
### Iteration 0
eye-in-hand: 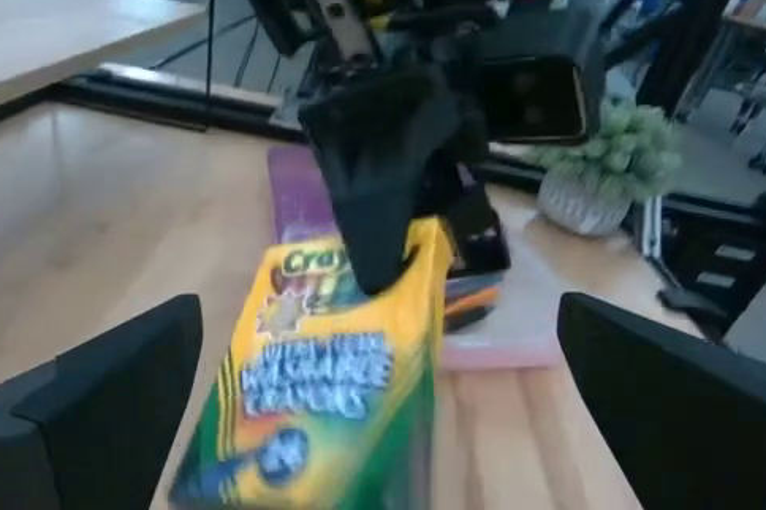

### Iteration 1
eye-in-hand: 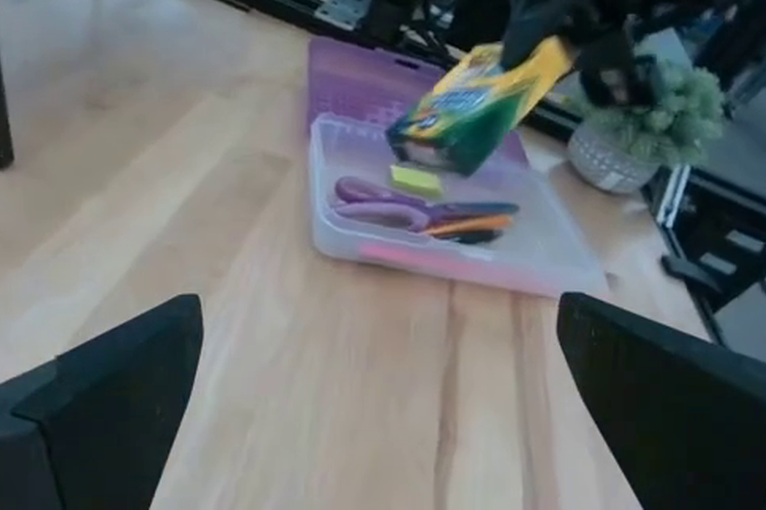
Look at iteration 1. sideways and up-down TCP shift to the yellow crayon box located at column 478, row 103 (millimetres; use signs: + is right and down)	[76, -21]
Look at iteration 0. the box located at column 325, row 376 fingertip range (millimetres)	49
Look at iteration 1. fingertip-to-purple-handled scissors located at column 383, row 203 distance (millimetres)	271
